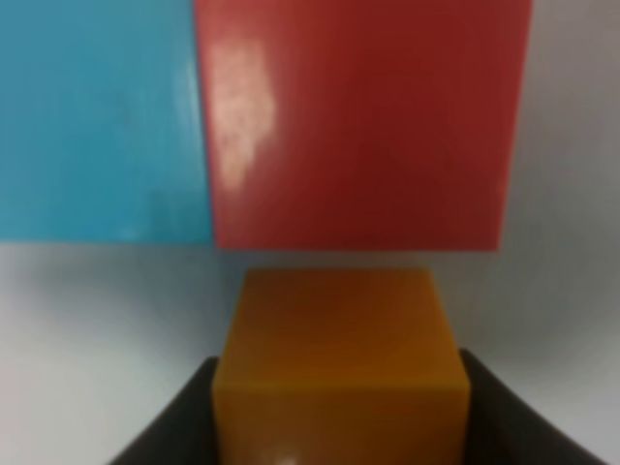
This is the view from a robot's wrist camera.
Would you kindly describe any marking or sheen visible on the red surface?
The red surface is plain and smooth, with a pale, blurry patch of reflected light on its left side.
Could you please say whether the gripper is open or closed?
Closed around an object
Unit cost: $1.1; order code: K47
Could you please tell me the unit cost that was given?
The unit cost given is $1.1.
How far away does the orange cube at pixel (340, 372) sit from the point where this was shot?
around 9.4 cm
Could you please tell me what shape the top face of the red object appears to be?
The red object's top face looks roughly square.
